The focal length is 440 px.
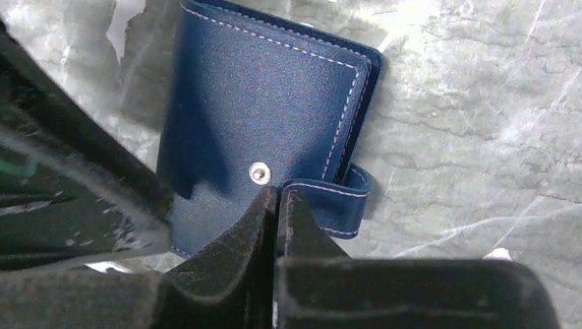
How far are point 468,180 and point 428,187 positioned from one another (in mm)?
14

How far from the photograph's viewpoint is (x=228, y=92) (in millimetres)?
156

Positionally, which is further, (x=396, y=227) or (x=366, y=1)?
(x=396, y=227)

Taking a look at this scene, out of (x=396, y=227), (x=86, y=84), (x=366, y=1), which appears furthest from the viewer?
(x=86, y=84)

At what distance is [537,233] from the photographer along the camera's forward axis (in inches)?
5.81

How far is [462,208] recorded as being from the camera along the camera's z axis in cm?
15.5

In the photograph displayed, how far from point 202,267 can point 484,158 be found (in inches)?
4.11

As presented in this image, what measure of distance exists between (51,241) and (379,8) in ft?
0.417

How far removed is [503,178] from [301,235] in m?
0.081

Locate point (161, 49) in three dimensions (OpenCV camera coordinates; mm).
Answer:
(-54, -48, 184)

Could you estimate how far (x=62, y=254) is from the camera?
13.8cm

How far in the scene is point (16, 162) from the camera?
12.2 cm

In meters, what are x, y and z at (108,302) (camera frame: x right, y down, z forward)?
(-0.014, 0.010, 0.034)

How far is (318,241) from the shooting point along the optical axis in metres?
0.100

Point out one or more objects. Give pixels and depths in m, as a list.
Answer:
- card holder (268, 122): 0.153 m

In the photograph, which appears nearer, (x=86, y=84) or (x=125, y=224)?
(x=125, y=224)

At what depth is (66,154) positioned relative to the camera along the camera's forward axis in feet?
0.413

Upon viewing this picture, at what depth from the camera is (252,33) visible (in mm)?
144
